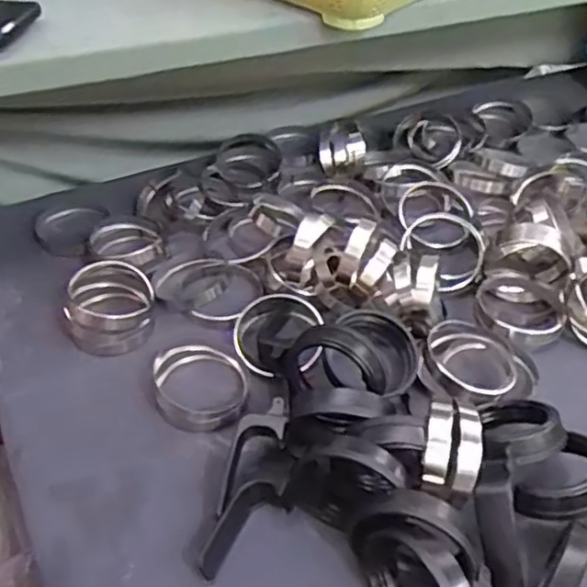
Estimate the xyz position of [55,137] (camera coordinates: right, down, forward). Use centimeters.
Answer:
(-25.5, -16.7, 70.5)

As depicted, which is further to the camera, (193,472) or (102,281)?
(102,281)

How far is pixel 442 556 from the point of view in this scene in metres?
0.372

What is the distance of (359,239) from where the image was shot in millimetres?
525

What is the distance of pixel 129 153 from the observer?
766 millimetres

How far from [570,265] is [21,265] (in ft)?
1.626

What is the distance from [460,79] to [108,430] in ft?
2.318

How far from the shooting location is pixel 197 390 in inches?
20.63

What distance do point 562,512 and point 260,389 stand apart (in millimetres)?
218

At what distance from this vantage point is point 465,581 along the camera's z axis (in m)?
0.370

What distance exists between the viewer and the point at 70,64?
517mm

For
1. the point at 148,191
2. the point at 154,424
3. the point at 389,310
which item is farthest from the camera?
the point at 148,191

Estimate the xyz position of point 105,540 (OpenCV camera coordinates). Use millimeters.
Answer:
(-120, 158, 426)

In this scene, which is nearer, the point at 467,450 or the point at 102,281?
the point at 467,450

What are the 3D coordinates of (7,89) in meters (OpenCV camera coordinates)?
(-0.220, -0.157, 0.505)

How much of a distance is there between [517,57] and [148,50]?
0.570 metres

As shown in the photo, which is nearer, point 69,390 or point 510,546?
point 510,546

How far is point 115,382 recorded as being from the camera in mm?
521

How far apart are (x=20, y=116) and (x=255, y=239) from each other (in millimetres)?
270

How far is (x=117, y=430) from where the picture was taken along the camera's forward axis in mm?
487

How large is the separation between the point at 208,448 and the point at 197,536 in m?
0.068

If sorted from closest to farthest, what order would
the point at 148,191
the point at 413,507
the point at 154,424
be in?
the point at 413,507
the point at 154,424
the point at 148,191

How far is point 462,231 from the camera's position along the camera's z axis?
2.189ft
